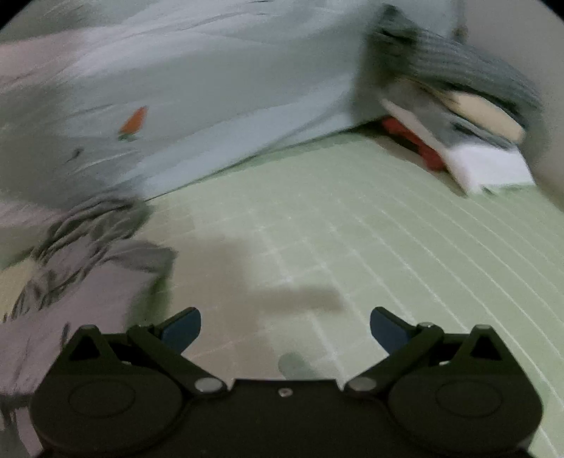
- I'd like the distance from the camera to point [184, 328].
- 106 mm
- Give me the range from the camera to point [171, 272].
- 284 mm
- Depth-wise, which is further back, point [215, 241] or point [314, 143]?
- Point [314, 143]
